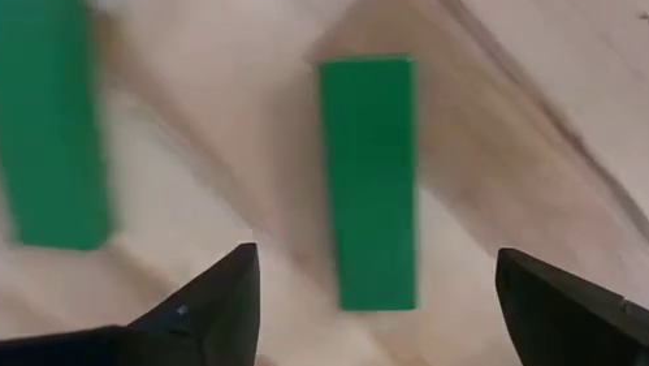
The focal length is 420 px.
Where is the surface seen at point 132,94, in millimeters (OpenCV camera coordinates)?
(-56, -26, 130)

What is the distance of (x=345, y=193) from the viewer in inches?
5.01

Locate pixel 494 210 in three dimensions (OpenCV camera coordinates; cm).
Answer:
(5.4, 0.9, 12.9)

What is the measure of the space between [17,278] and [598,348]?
0.600 ft

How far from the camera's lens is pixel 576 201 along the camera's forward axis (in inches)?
4.90

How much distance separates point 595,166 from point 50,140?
15.7cm

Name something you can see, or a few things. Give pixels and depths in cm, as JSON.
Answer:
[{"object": "green block", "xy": [370, 179], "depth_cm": 12.4}]

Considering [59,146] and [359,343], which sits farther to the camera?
[359,343]

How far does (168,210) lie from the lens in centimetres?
14.3

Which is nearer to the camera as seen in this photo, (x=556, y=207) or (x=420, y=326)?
(x=556, y=207)

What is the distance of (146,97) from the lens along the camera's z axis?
130mm

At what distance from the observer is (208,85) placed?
0.126 metres

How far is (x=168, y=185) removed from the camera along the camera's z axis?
0.139 meters

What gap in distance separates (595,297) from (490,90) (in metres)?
0.065

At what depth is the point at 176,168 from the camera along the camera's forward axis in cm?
13.7

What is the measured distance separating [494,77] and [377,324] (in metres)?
0.093

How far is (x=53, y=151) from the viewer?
4.92 inches
